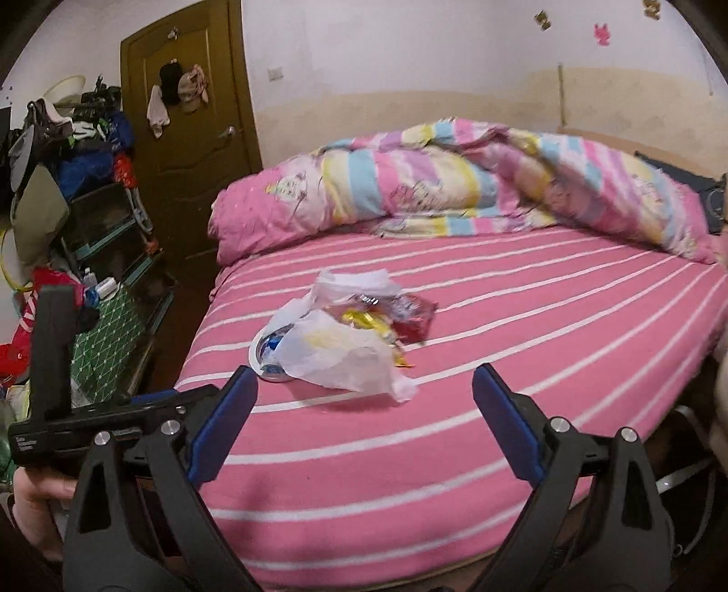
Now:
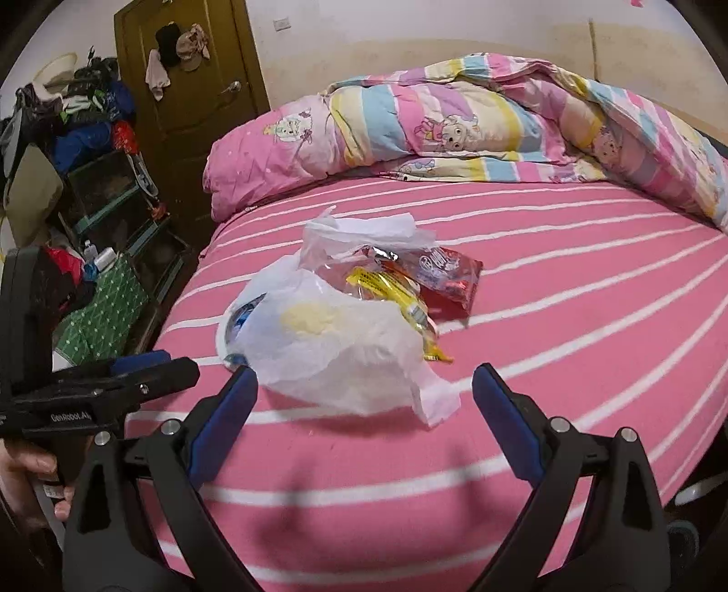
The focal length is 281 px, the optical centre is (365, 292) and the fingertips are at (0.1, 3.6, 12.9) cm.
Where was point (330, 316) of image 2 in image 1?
[336, 337]
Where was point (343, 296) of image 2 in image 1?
[343, 326]
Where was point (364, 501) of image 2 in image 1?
[358, 449]
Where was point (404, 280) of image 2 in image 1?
[381, 316]
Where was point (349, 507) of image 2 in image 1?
[347, 454]
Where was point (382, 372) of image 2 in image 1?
[372, 362]
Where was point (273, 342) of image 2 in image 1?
[300, 354]
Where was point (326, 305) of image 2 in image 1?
[333, 330]
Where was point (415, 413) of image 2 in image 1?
[390, 395]
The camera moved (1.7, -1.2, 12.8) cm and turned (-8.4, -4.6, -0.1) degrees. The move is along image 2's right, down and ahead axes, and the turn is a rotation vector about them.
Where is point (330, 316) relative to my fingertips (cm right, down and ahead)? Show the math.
In image 1: (336, 337)
Lens distortion: small
Corrected for the turn = (336, 337) rotated by (8.4, 4.6, 0.1) degrees = (359, 295)
Shift in x = 359 − 330 = 29 px
Pixels from centre = 359 − 365 = -6 px
Depth = (focal length × move right − pixels from centre × move ahead) ÷ shift = (281 × 1.7 − (-6) × 12.8) ÷ 29 = (477.7 − (-76.8)) ÷ 29 = 554.5 ÷ 29 = 19.1 cm
Right of the camera = (x − centre x) × depth ÷ focal length = (330 − 365) × 19.1 ÷ 281 = -2.4 cm
Down from the camera = (y − centre y) × depth ÷ focal length = (316 − 292) × 19.1 ÷ 281 = 1.6 cm
From the fingertips = (right, down, depth) − fingertips = (-2.4, 1.6, 19.1) − (0.1, 3.6, 12.9) = (-2.5, -2.0, 6.2) cm
Would the fingertips close on that exact spot? no
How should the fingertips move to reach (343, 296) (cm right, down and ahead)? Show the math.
In image 1: (343, 326)
Lens distortion: small
Corrected for the turn = (343, 326) rotated by (8.4, 4.6, 0.1) degrees = (366, 285)
Shift in x = 366 − 343 = 23 px
Pixels from centre = 366 − 365 = 1 px
Depth = (focal length × move right − pixels from centre × move ahead) ÷ shift = (281 × 1.7 − 1 × 12.8) ÷ 23 = (477.7 − 12.8) ÷ 23 = 464.9 ÷ 23 = 20.2 cm
Right of the camera = (x − centre x) × depth ÷ focal length = (343 − 365) × 20.2 ÷ 281 = -1.6 cm
Down from the camera = (y − centre y) × depth ÷ focal length = (296 − 292) × 20.2 ÷ 281 = 0.3 cm
From the fingertips = (right, down, depth) − fingertips = (-1.6, 0.3, 20.2) − (0.1, 3.6, 12.9) = (-1.7, -3.3, 7.3) cm
Would the fingertips close on that exact spot? no
